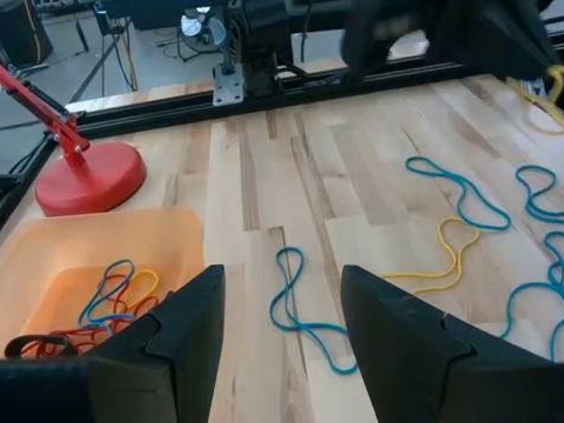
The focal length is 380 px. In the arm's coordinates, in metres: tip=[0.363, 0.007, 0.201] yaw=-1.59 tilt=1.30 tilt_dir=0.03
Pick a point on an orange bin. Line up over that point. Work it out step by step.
Orange bin: at (31, 293)
Spot straight below the gripper: below the image
Error right in the image ~ -0.267 m
Error up in the image ~ 0.190 m
Image right, in the arm's axes = (cos(yaw), sin(yaw)) = (cos(-1.59), sin(-1.59)) = (-0.019, -1.000)
Image up, in the arm's axes = (-sin(yaw), cos(yaw)) = (1.000, -0.019)
Move = error right * image right + error up * image up = -0.267 * (-0.019, -1.000) + 0.190 * (1.000, -0.019) = (0.195, 0.263) m
New position = tip + move = (0.363, 0.007) + (0.195, 0.263) = (0.558, 0.270) m
Length of the move = sqrt(0.195**2 + 0.263**2) = 0.327 m
Lined up to begin with (within 0.02 m)? 0.327 >= 0.02, so no
